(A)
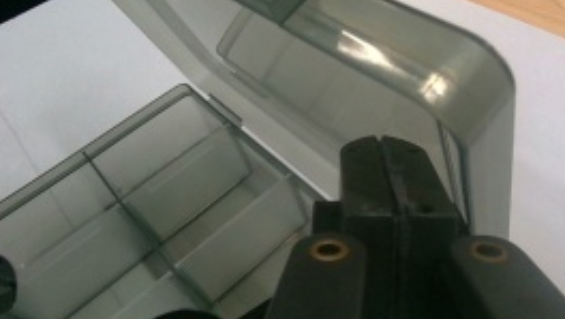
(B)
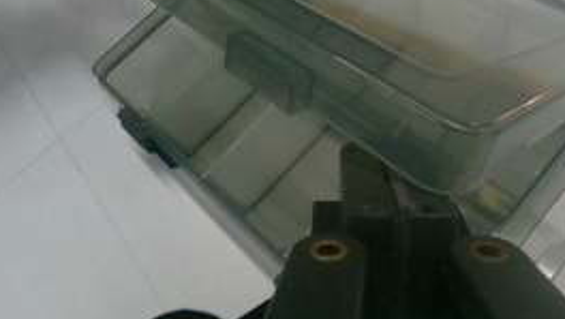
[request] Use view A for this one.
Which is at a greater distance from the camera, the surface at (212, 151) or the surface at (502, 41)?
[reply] The surface at (502, 41) is further away.
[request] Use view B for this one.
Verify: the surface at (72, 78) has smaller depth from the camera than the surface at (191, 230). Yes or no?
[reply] No
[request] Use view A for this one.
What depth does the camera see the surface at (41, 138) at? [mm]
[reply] I'd say 333 millimeters.
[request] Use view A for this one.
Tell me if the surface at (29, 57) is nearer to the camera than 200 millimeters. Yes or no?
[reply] No
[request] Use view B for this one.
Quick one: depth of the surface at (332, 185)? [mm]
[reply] About 209 millimeters.
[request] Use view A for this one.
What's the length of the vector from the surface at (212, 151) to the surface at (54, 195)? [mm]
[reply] roughly 86 millimeters
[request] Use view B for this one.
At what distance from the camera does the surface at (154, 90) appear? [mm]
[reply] Looks like 230 millimeters.
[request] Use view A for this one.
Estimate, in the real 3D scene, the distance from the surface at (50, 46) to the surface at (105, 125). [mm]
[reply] I'd say 128 millimeters.
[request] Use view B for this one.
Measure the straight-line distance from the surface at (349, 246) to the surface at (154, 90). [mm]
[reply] approx 179 millimeters
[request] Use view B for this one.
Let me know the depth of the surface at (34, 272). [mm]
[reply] Looks like 251 millimeters.
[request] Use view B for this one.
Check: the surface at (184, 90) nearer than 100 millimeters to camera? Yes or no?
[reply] No
